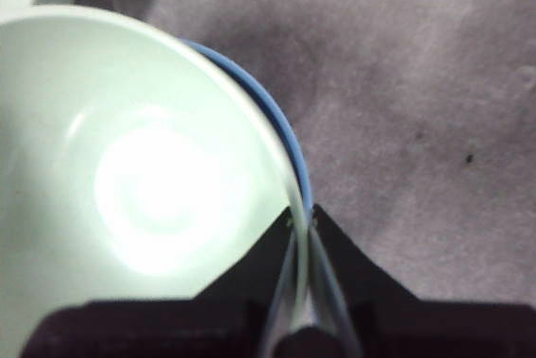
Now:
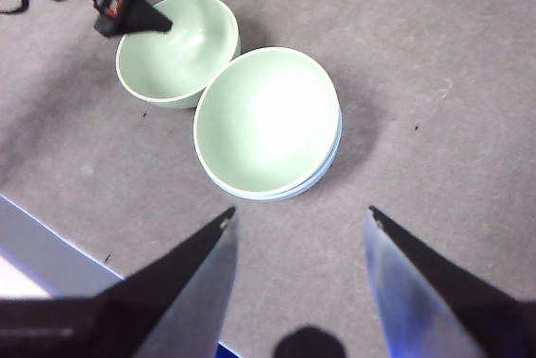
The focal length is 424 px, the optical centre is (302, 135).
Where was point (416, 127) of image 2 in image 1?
[468, 159]
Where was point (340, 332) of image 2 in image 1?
out of view
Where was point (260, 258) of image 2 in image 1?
out of view
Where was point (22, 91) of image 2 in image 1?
out of view
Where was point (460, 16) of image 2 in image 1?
out of view
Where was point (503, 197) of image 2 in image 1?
out of view
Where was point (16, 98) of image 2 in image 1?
out of view
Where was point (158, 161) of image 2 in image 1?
out of view
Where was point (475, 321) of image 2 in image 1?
on the gripper
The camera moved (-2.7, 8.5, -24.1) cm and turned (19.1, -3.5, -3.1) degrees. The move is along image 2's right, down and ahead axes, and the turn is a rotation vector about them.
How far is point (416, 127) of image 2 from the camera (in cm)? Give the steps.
In image 1: (468, 159)
Lens distortion: small
With the camera's turn undone = (468, 159) rotated by (-19.1, 3.5, 3.1) degrees = (509, 323)
Shift in y = 323 - 127 = 196 px
Pixels from centre = 323 - 135 = 188 px
Depth = (focal length × move down - pixels from centre × move ahead) / shift = (424 × 8.5 - 188 × (-24.1)) / 196 = (3604 - (-4530.8)) / 196 = 8134.8 / 196 = 41.5 cm
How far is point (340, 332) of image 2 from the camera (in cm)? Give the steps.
In image 1: out of view, so can't triangulate
Depth ≈ 35.6 cm
